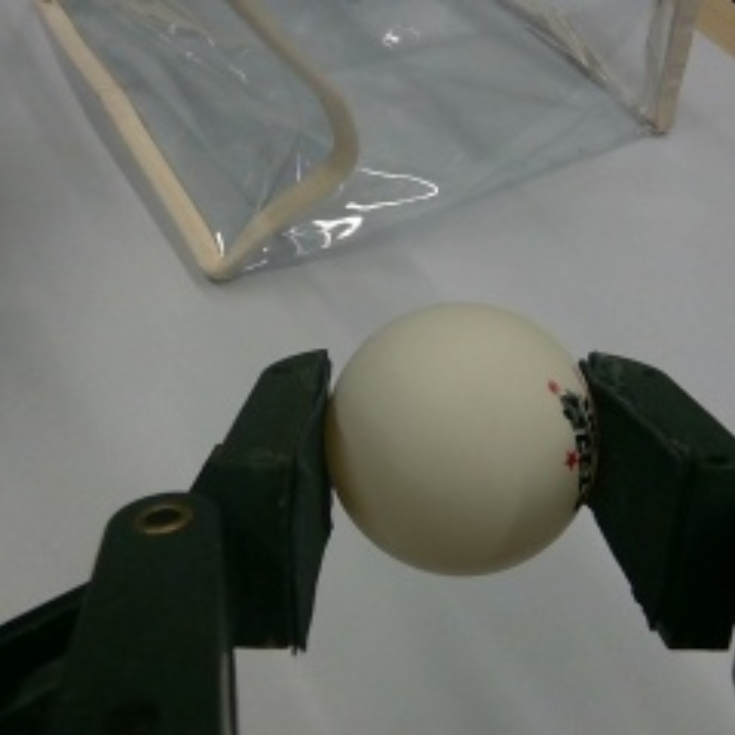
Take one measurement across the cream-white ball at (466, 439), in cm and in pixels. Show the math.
Real size ≈ 3.1 cm
Edges: (329, 439), (598, 439)
Size in pixels = 598 - 329 = 269 px
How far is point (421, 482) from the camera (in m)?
0.069
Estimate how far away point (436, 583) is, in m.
0.200
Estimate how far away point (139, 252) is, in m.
0.254
